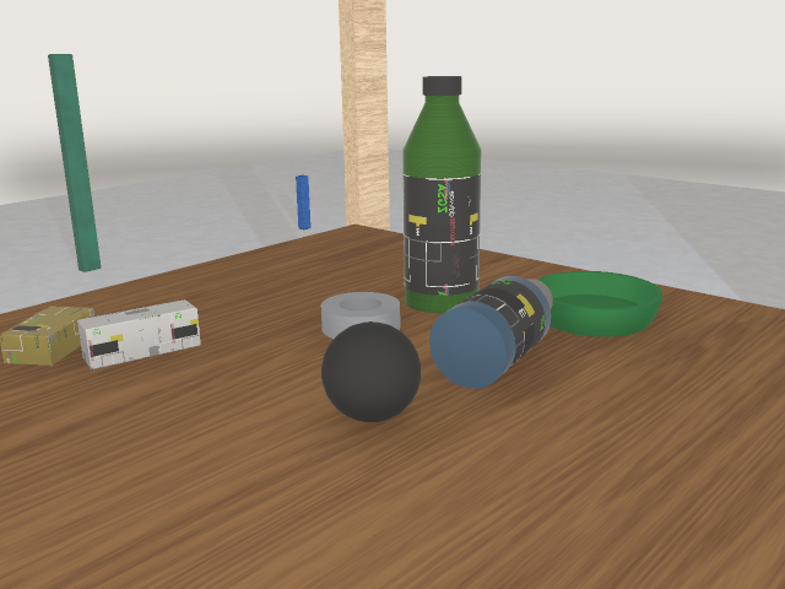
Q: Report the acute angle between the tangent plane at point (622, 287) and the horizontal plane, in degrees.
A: 76
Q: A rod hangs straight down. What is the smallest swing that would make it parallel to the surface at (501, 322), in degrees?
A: 44
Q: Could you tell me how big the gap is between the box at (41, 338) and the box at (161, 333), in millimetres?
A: 14
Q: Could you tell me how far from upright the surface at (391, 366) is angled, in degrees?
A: 27
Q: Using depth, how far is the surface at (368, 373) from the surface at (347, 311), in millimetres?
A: 161
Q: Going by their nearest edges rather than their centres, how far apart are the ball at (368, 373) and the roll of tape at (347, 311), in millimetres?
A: 91
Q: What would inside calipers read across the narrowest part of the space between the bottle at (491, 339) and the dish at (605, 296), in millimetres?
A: 6
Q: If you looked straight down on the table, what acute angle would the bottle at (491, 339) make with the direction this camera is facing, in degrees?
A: 31
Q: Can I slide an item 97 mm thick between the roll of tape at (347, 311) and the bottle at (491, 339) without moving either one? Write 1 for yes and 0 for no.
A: 0
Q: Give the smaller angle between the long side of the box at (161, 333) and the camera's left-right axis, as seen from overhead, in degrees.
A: 33
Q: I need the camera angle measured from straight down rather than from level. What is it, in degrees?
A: 72
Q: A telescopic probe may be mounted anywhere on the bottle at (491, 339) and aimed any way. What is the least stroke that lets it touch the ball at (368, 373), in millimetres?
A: 34
